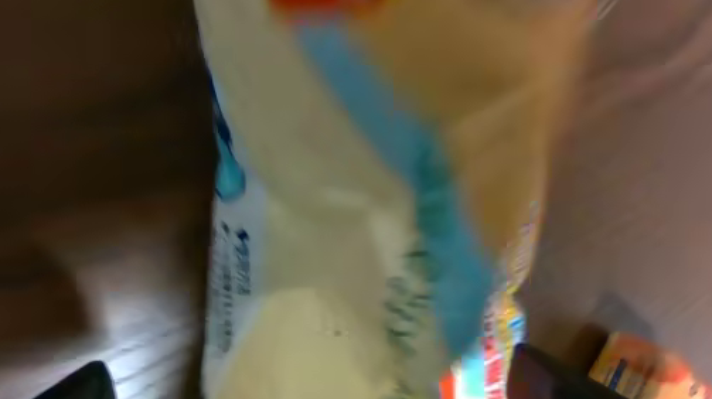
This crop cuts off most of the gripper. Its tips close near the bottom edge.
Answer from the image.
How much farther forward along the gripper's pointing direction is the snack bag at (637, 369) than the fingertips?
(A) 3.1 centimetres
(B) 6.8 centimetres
B
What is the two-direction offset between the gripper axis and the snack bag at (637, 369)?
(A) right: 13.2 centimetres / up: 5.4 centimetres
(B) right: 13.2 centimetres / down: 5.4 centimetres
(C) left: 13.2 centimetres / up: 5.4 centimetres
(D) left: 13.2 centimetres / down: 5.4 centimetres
B
